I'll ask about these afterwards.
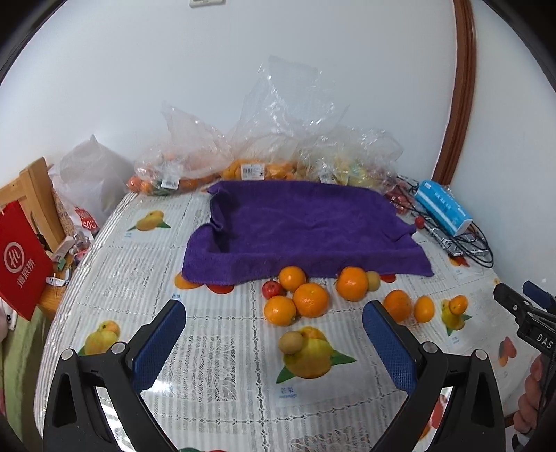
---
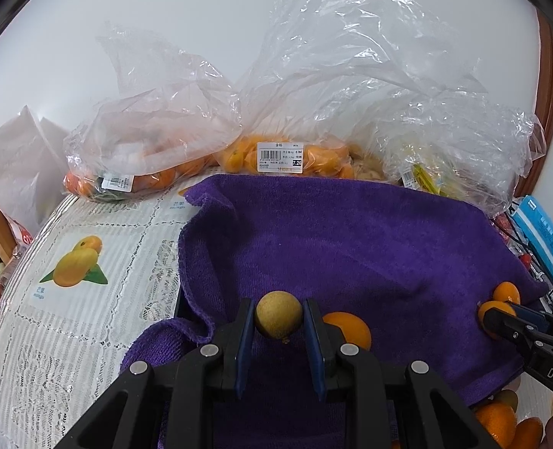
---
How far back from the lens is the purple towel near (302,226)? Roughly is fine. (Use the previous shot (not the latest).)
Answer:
Somewhere near 357 mm.
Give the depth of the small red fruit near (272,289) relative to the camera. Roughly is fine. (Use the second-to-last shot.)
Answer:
I'd say 245 mm.
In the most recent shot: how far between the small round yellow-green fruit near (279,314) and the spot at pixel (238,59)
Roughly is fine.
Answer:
Just about 351 mm.
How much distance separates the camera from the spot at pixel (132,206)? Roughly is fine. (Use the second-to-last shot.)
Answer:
Roughly 380 mm.
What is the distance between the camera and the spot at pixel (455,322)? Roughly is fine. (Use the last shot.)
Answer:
Maybe 137 mm.
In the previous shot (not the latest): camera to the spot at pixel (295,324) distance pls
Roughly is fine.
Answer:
Depth: 230 mm.
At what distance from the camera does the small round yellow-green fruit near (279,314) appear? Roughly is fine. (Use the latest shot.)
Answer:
Roughly 103 mm.
